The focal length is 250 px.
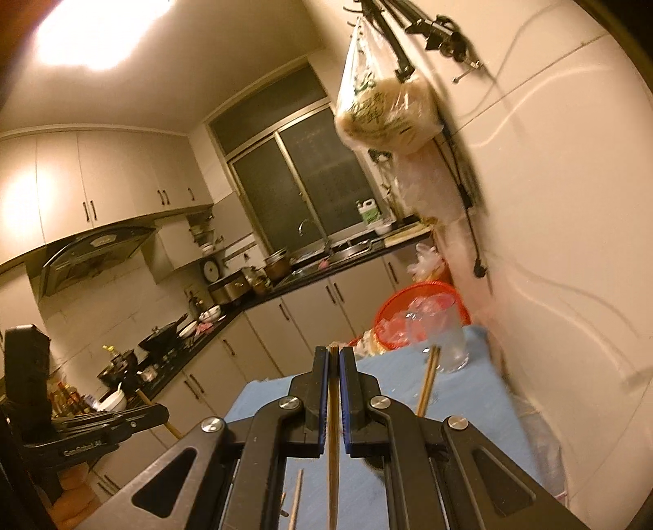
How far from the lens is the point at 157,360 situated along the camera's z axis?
1.19m

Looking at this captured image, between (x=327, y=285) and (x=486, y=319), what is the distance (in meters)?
1.03

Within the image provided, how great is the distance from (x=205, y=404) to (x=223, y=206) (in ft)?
5.63

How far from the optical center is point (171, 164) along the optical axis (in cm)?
163.9

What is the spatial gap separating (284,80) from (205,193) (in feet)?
4.26

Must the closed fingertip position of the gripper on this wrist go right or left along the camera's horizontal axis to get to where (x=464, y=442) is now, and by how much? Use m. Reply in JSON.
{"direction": "right", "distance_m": 0.038}

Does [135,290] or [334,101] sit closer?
[135,290]

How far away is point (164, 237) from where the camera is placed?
5.052 ft

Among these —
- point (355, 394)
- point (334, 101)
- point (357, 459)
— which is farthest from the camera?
point (334, 101)

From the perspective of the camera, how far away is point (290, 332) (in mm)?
1800

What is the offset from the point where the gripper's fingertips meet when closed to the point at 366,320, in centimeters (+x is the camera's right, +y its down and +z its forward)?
(24.2, 18.2, 152.0)

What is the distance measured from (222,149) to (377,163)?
1.49 metres

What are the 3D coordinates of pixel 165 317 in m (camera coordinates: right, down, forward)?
(-1.287, 0.233, 1.640)

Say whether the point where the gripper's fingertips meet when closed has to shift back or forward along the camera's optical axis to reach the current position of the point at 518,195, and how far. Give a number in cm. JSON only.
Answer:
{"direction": "forward", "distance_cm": 16.0}

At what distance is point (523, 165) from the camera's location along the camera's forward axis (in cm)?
23.7

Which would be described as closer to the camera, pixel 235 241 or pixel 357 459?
pixel 357 459

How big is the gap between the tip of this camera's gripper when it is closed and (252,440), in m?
0.07

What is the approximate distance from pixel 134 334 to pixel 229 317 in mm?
738

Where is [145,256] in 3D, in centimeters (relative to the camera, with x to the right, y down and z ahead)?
(-147.1, -24.9, 158.5)

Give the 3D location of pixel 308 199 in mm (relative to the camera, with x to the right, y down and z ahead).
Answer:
(-187, -757, 2051)

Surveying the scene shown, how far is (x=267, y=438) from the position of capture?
6.1 cm

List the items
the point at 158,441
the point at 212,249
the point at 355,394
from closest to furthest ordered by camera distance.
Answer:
the point at 355,394 → the point at 158,441 → the point at 212,249

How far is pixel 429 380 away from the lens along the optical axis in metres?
0.26

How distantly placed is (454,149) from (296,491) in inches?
29.75

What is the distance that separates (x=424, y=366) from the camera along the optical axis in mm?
513

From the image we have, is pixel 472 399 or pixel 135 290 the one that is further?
pixel 135 290

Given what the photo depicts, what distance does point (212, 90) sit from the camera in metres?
1.46
